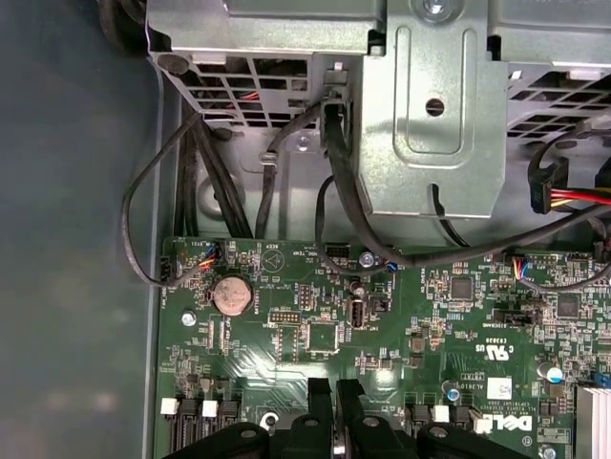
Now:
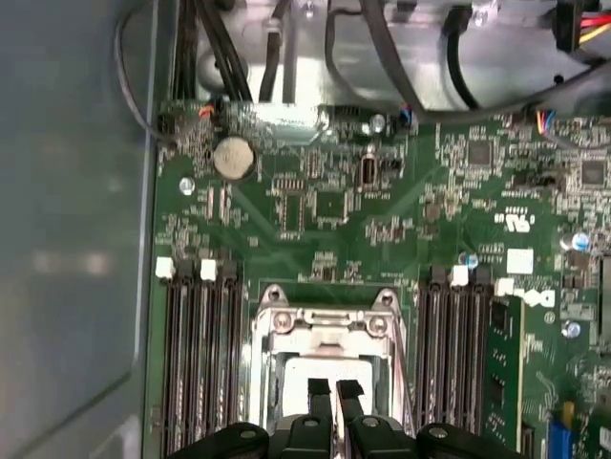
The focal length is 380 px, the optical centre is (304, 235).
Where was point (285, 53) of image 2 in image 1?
[281, 182]
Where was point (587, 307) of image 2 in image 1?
[562, 431]
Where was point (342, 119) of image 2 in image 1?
[333, 255]
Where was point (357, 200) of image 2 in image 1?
[347, 332]
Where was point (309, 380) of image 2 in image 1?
out of view
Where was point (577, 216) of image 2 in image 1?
[553, 346]
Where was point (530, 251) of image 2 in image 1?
[509, 379]
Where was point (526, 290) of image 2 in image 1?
[505, 415]
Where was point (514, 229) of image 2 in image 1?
[494, 358]
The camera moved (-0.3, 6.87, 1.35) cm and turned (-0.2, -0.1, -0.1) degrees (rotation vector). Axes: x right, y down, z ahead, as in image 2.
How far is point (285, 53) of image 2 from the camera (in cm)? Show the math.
Same point in image 1: (281, 182)
Lens distortion: small
With the camera's turn undone = (281, 182) rotated by (0.2, 0.1, 0.1) degrees = (282, 181)
Shift in y = 181 - 53 = 128 px
Pixels from centre = 181 - 235 = -54 px
Depth = (focal length * move down - pixels from centre * move ahead) / shift = (380 * 6.87 - (-54) * 1.35) / 128 = (2610.6 - (-72.9)) / 128 = 2683.5 / 128 = 21.0 cm
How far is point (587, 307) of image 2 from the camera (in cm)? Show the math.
Same point in image 1: (562, 431)
Lens distortion: small
With the camera's turn undone = (562, 431) rotated by (0.2, 0.1, 0.1) degrees = (562, 430)
Shift in y = 430 - 307 = 123 px
Pixels from centre = 430 - 235 = 195 px
Depth = (focal length * move down - pixels from centre * move ahead) / shift = (380 * 6.87 - 195 * 1.35) / 123 = (2610.6 - 263.25) / 123 = 2347.35 / 123 = 19.1 cm
